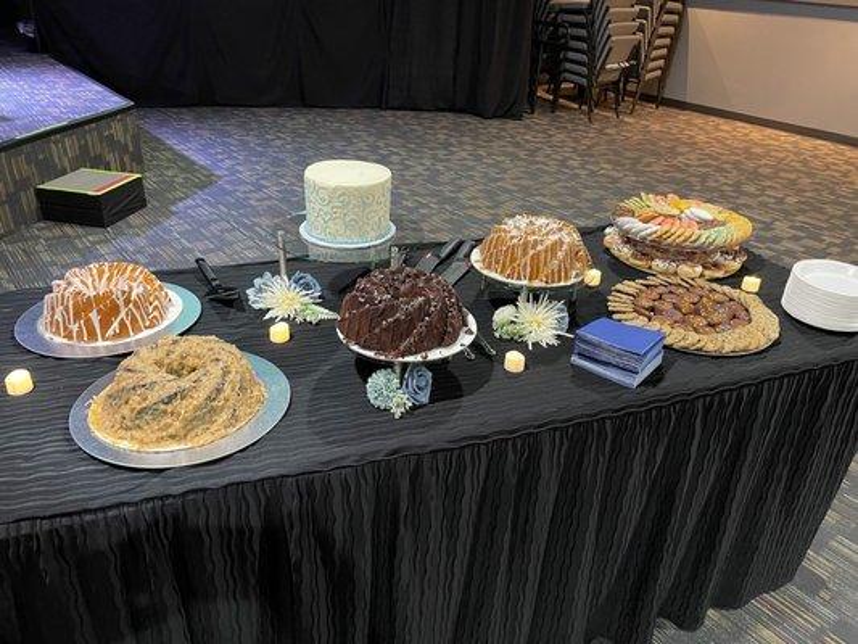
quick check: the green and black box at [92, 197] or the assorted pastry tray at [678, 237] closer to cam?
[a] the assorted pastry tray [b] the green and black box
[a] the assorted pastry tray
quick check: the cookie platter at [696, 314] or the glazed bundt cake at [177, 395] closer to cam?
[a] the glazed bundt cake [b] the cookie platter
[a] the glazed bundt cake
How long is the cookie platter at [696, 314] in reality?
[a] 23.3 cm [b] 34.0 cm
[b] 34.0 cm
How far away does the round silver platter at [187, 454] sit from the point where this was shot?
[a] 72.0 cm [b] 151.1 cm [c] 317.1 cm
[b] 151.1 cm
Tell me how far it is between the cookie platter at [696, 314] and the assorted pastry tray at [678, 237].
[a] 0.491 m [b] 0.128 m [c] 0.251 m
[c] 0.251 m
